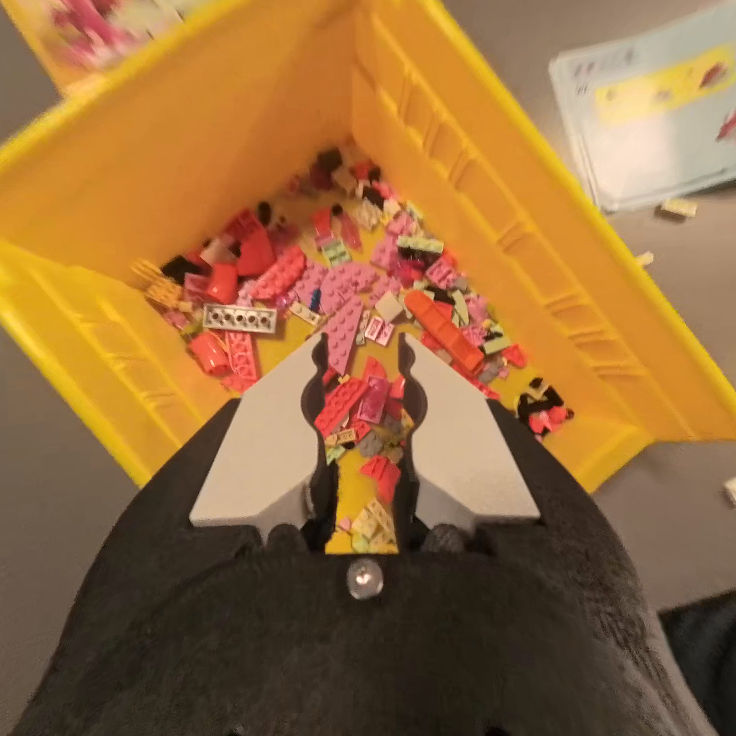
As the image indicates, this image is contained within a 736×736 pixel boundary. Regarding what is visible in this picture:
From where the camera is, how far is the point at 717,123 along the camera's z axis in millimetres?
230

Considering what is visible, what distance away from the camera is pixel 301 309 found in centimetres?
21.6

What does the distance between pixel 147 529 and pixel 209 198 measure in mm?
192

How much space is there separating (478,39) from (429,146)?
0.15m

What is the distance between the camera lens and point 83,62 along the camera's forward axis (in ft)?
0.50

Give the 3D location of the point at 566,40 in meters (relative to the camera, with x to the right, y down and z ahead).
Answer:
(0.151, -0.249, 0.235)

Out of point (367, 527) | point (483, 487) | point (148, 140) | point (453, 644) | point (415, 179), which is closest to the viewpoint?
point (453, 644)

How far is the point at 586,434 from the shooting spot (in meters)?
0.20

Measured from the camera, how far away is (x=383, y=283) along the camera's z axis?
8.60 inches

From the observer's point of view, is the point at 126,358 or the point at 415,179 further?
the point at 415,179

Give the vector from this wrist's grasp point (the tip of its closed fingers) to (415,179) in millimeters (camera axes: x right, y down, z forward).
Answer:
(30, -106, 46)

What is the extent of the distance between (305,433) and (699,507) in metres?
0.33

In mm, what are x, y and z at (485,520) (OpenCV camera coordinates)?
(24, 31, 63)

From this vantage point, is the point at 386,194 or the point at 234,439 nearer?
the point at 234,439

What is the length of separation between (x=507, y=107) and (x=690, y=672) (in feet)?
1.59

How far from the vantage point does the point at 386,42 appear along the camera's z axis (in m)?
0.15

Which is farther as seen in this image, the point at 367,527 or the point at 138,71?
the point at 367,527

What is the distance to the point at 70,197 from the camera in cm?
13.8

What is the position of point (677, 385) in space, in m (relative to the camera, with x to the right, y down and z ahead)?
(0.146, 0.008, 0.145)

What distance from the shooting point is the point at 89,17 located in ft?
0.50

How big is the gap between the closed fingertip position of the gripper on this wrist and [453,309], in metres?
0.10

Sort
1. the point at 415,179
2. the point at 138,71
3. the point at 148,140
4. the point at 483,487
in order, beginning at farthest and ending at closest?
the point at 415,179
the point at 148,140
the point at 138,71
the point at 483,487

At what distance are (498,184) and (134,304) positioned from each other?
0.713 feet

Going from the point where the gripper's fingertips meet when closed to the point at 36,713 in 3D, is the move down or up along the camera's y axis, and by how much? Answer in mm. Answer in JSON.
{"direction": "down", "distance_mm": 60}

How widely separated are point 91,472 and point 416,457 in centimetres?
25.0

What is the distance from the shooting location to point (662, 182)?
237 mm

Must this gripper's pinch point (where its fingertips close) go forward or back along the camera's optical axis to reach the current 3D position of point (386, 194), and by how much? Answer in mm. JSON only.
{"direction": "forward", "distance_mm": 66}
